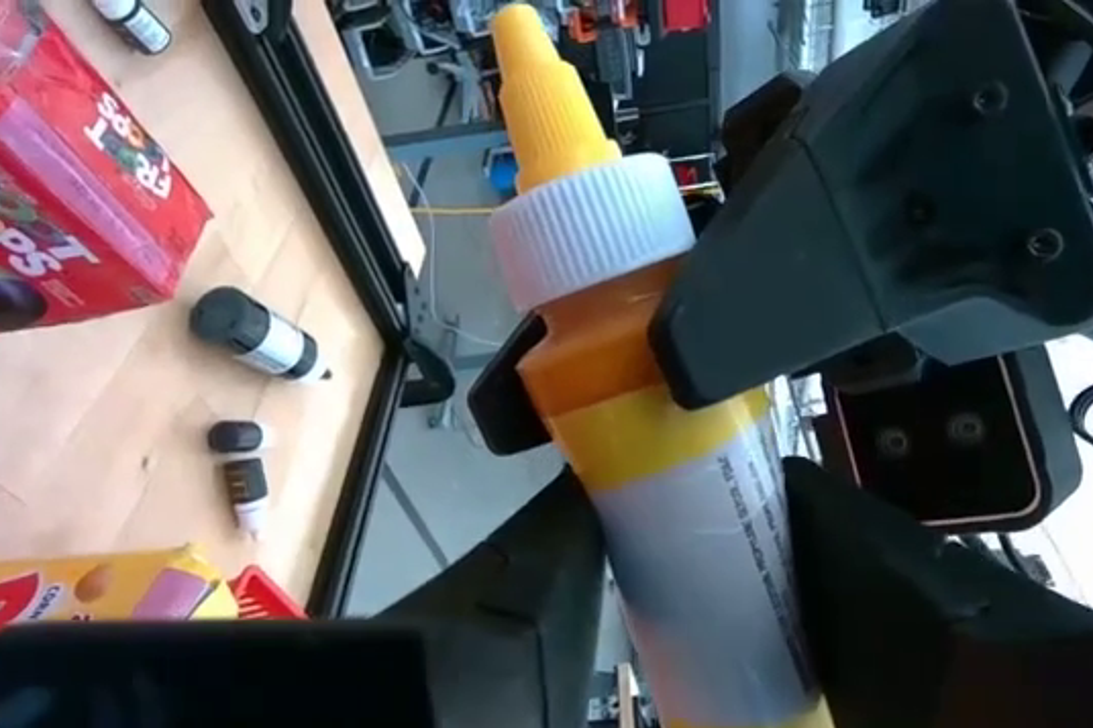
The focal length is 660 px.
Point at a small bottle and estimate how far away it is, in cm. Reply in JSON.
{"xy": [235, 323], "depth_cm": 36.6}
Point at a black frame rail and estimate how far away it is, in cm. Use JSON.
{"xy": [280, 100], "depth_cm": 46.2}
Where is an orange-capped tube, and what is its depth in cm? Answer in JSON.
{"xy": [592, 235], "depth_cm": 8.2}
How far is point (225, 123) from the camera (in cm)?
42.5
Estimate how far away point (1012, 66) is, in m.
0.086
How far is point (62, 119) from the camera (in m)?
0.162
